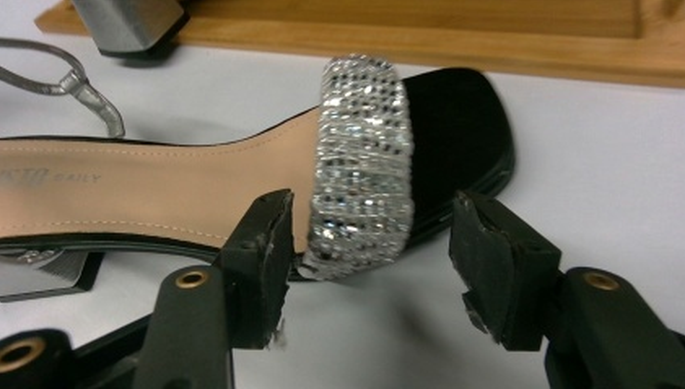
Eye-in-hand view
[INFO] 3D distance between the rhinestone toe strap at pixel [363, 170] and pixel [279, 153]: 55 mm
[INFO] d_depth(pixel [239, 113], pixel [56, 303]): 46 mm
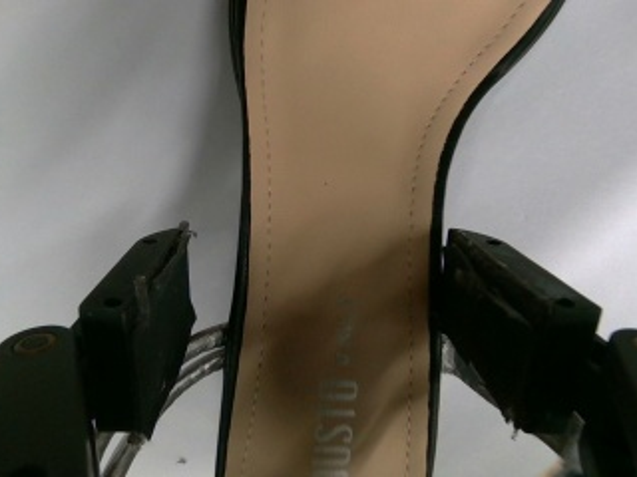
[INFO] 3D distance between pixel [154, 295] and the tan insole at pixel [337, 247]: 38 mm
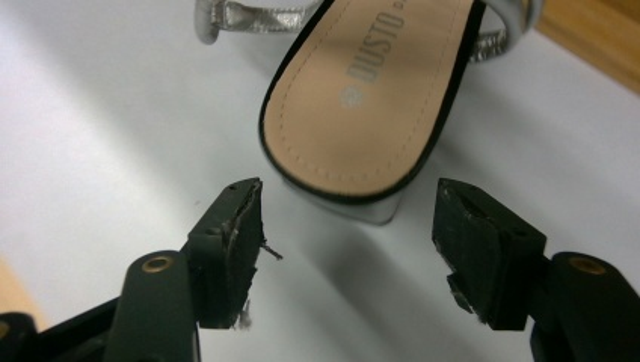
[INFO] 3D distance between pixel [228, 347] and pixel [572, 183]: 159 mm
